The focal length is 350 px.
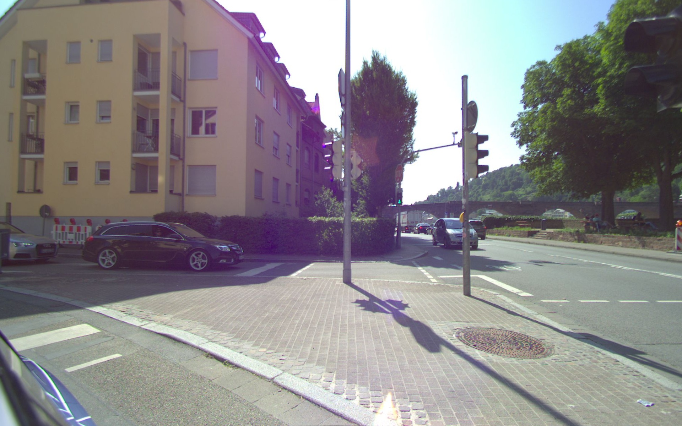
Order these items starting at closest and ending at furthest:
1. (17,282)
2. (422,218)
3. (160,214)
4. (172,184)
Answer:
(17,282) → (160,214) → (172,184) → (422,218)

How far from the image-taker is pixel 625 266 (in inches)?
454

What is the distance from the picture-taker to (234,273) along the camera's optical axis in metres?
10.3

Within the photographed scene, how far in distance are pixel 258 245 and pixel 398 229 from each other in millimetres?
6529

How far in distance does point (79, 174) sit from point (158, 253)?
1154 centimetres

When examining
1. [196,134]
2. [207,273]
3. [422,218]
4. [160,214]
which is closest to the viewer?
[207,273]

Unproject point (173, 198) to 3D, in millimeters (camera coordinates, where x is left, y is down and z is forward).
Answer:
(7642, -609, 16646)

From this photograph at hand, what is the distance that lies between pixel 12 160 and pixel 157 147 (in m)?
8.90

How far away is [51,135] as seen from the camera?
1668 cm

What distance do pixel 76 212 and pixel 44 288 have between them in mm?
11164

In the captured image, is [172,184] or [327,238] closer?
[327,238]

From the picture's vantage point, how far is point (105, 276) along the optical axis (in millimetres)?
8794

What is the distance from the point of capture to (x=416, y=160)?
2458 cm

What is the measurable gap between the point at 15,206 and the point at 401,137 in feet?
63.3

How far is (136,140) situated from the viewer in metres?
16.6

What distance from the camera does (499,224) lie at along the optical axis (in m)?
41.7

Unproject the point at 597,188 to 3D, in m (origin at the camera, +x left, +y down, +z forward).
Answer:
(-20.70, -1.78, 27.98)

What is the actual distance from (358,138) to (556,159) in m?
19.0

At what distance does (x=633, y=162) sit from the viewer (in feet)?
91.3

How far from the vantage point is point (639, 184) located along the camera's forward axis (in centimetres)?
3080

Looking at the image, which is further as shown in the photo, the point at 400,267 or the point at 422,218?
the point at 422,218

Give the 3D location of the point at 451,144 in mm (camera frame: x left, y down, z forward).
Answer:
(-5553, -3142, 17006)

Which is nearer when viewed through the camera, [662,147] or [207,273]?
[207,273]
